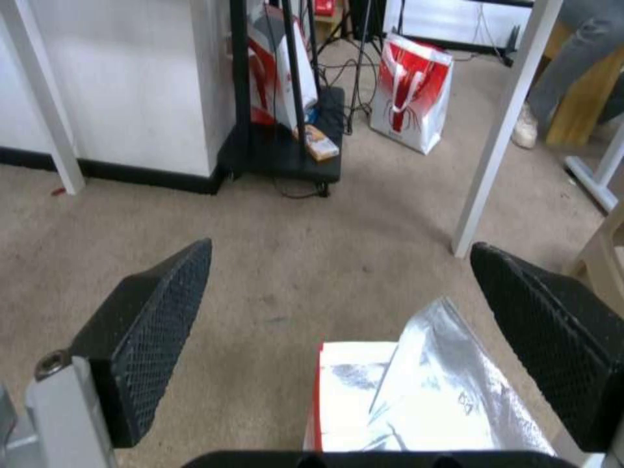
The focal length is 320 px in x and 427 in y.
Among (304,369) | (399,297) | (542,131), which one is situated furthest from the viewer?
(542,131)

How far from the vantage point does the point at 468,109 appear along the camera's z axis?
185.8 centimetres

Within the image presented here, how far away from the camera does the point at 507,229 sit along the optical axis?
1.088 meters

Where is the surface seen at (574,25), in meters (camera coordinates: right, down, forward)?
(1.106, -0.669, 1.328)

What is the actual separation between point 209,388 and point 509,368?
662mm

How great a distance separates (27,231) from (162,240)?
37.7 cm

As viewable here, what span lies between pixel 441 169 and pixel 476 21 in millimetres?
1894

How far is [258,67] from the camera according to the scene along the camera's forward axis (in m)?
1.088

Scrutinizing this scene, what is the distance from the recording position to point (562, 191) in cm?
130.3

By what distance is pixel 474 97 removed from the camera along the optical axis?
6.589 feet

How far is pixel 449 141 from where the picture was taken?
153.8cm

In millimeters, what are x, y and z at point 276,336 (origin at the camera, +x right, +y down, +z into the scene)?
(-87, 178, 744)

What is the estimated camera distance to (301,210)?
1067mm

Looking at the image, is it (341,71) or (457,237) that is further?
(341,71)

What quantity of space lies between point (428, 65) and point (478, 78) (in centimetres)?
126.7

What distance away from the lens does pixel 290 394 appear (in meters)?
0.651

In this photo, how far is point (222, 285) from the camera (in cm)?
83.0

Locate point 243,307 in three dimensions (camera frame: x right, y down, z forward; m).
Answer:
(-0.175, 0.135, 0.789)

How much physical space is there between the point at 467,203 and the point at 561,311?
92.1 cm

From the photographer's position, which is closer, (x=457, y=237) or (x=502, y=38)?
(x=457, y=237)

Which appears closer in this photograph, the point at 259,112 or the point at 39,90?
the point at 39,90

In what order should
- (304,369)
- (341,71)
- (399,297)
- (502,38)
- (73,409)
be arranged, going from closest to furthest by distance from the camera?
(73,409) < (304,369) < (399,297) < (341,71) < (502,38)

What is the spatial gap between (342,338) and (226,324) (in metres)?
0.275
